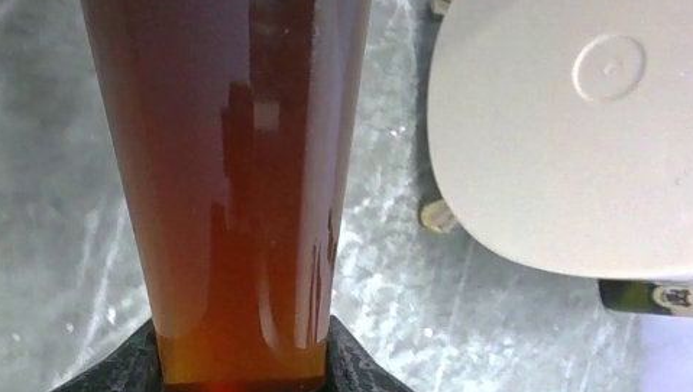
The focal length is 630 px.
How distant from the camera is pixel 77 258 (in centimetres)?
25.7

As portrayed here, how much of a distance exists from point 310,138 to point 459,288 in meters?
0.414

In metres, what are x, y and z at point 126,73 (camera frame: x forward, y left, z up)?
(0.087, 0.031, 0.017)

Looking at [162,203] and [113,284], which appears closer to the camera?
[162,203]

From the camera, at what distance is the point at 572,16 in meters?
0.376

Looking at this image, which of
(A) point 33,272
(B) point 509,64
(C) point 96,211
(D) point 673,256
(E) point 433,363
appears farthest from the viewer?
(E) point 433,363

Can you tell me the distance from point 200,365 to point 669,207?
0.291 meters

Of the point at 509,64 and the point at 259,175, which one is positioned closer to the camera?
the point at 259,175

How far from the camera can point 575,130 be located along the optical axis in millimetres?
365

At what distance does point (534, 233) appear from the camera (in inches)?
14.70

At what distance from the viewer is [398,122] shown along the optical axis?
436mm

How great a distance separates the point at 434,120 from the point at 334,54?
0.346 m

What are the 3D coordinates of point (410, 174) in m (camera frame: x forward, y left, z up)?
(0.446, -0.043, 0.014)

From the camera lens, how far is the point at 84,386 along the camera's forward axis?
89mm

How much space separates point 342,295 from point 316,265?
28.7 cm

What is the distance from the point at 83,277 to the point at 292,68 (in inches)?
8.15

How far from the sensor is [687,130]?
12.90 inches

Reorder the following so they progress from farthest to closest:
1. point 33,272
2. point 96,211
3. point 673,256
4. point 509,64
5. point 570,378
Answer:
point 570,378 → point 509,64 → point 673,256 → point 96,211 → point 33,272

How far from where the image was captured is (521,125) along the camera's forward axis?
38.9cm

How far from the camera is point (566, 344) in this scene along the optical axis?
2.105ft

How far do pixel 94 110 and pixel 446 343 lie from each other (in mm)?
315

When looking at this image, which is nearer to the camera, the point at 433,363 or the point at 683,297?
the point at 433,363

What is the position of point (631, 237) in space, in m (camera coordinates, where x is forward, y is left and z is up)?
(0.338, -0.146, -0.023)
